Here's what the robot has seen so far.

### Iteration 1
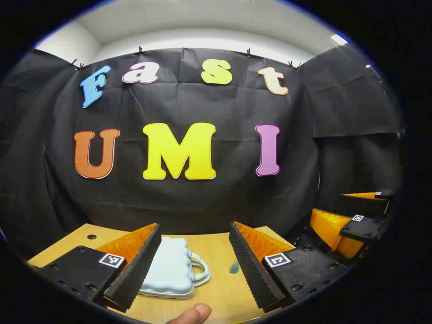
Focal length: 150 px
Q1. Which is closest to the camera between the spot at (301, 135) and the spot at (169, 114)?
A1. spot at (169, 114)

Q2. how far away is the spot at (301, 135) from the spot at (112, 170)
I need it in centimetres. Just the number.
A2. 100.5


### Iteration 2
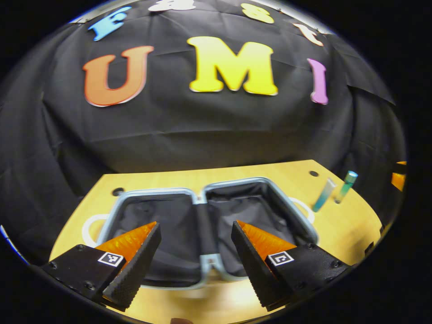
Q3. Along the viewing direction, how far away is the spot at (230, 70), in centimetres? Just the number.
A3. 39.5

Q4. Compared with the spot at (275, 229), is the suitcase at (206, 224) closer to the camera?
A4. Yes

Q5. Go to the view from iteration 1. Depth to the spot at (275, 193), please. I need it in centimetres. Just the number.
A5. 68.7

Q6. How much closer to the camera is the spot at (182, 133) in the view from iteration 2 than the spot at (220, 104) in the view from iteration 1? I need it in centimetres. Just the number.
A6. 16.1


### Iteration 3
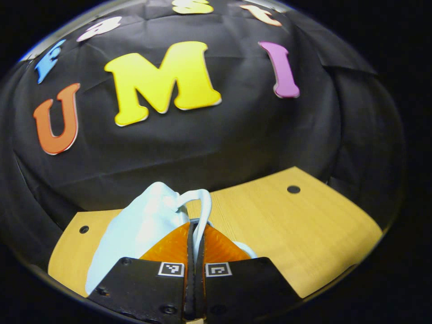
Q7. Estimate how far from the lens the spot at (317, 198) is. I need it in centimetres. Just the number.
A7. 38.1

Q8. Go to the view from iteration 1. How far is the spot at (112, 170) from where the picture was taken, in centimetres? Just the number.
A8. 52.7


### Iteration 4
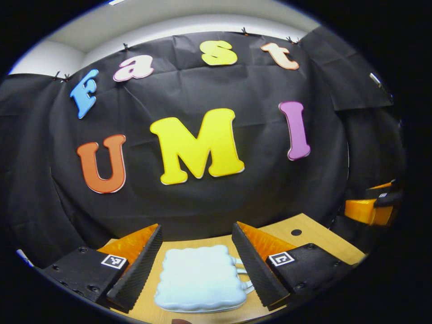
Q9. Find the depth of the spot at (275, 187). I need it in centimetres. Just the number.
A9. 56.6

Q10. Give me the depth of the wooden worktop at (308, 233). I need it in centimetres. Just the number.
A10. 44.3

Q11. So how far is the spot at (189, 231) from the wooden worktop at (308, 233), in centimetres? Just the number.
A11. 52.6

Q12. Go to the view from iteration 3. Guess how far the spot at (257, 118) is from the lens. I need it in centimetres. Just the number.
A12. 44.5

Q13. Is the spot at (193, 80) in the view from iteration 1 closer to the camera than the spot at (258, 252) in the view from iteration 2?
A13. No

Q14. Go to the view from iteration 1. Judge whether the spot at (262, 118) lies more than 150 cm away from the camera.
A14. No

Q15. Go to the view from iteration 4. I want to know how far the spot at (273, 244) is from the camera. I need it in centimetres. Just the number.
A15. 8.6

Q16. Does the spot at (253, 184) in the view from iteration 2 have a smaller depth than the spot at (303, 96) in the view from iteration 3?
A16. Yes

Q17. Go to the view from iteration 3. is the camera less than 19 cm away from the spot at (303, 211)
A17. No

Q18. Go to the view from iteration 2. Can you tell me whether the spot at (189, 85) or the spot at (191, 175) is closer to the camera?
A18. spot at (189, 85)

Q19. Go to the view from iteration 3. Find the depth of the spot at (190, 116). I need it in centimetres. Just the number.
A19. 38.8

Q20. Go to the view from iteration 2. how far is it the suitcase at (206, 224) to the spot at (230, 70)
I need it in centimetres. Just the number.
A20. 51.7

